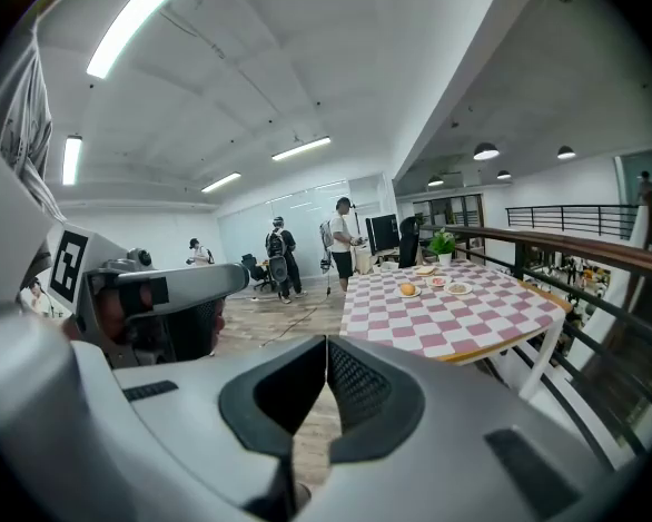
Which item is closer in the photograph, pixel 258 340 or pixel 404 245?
pixel 404 245

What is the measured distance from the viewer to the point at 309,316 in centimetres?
249.5

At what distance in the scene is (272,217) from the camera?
4581mm

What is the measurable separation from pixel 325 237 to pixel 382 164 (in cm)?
258.9

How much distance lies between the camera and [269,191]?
4.44 m

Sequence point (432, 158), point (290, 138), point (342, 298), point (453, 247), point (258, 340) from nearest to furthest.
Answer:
point (453, 247) → point (258, 340) → point (342, 298) → point (290, 138) → point (432, 158)

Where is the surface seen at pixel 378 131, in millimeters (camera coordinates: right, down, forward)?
(1275, -3105, 3348)

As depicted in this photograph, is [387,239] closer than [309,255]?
Yes

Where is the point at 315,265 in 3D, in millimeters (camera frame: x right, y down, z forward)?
(-286, 122, 4544)

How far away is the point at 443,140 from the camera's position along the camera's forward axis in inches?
134.57

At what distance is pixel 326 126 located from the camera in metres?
3.22

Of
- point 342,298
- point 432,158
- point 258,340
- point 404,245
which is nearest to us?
point 404,245

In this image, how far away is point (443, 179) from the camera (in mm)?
4528

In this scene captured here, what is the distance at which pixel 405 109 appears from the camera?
1.68m

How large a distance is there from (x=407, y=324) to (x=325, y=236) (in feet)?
6.88

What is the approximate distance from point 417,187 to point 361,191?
2745mm

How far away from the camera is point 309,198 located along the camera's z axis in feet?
13.84

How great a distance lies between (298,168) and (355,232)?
2.27 m

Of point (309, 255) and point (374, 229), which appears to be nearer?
point (374, 229)

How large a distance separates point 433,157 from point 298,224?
4.91 meters

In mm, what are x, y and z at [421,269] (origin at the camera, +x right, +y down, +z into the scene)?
(687, 67, 1122)

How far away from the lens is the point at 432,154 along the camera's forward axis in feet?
13.95

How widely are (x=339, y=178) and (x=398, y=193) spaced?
2.77 m
